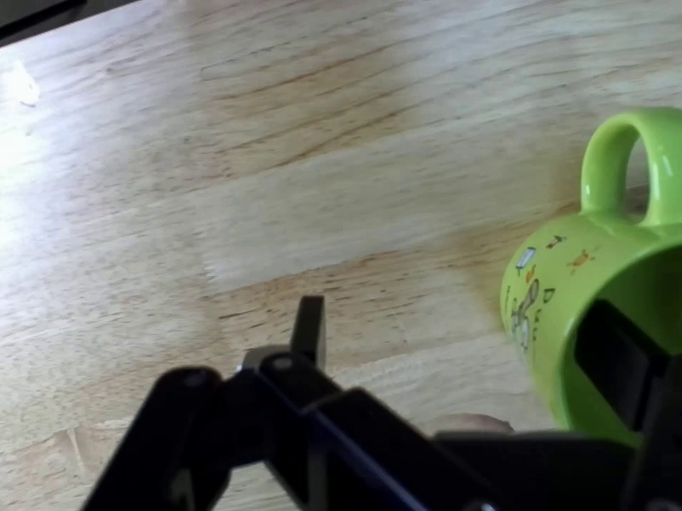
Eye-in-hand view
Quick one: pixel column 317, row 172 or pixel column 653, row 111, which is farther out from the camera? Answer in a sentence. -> Pixel column 317, row 172 is further.
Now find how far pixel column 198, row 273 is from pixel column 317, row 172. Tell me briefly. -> Somewhere around 7.7 centimetres.
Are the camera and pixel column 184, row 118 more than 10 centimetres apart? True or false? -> true
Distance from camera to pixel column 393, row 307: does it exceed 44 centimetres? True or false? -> false
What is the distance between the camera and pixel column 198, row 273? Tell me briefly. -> 25.8 centimetres or so.
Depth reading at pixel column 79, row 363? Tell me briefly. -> 27.4 centimetres from the camera.
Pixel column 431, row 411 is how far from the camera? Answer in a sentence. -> It's 25.5 centimetres away.
